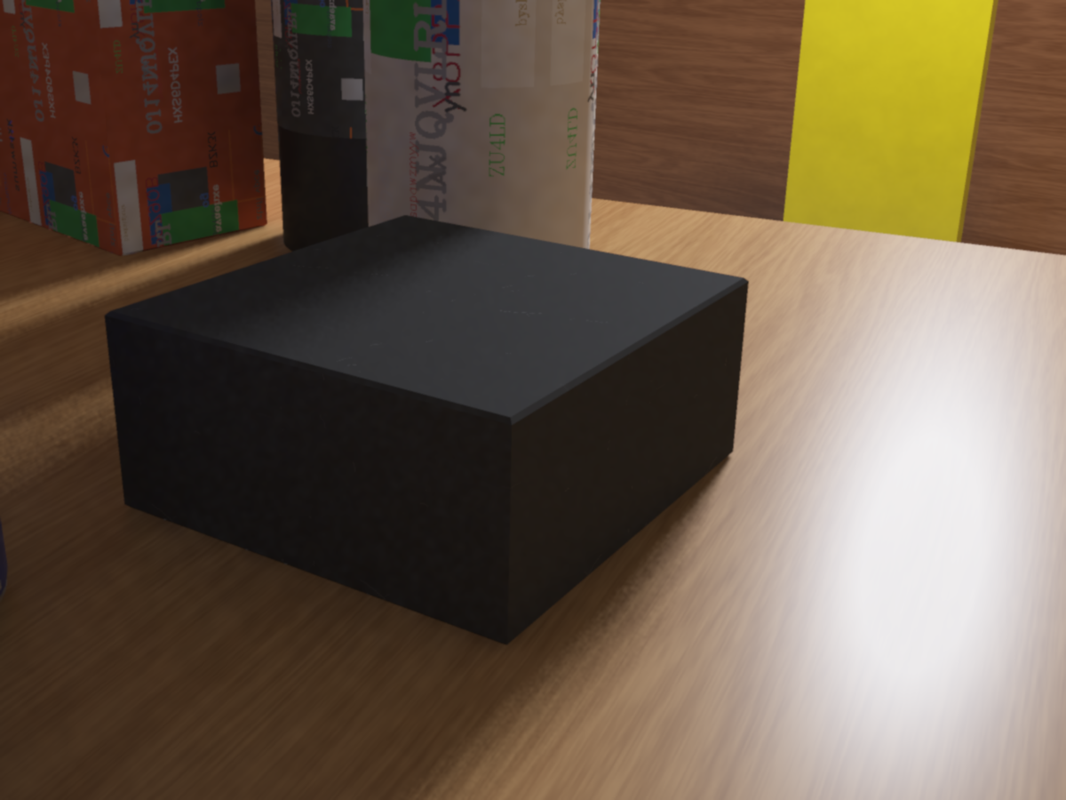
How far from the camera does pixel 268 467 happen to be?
226 millimetres

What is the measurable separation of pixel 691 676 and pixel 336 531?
0.215 feet

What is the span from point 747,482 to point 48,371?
174 mm

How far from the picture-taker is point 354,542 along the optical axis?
8.67 inches

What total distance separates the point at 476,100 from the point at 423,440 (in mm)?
144

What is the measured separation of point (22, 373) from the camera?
0.316 metres

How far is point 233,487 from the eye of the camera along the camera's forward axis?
23.2cm

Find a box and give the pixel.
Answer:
[430,411]

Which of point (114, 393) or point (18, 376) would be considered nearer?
point (114, 393)

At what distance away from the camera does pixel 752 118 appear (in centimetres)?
302.6

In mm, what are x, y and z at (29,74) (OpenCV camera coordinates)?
(-164, -106, 419)

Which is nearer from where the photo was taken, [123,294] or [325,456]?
[325,456]

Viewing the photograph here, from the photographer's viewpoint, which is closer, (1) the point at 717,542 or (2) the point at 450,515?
(2) the point at 450,515

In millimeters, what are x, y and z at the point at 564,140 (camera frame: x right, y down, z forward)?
(8, -68, 337)

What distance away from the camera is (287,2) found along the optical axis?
390 millimetres

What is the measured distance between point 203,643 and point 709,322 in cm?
11.3

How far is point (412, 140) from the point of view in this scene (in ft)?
1.089

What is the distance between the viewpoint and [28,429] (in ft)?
0.935
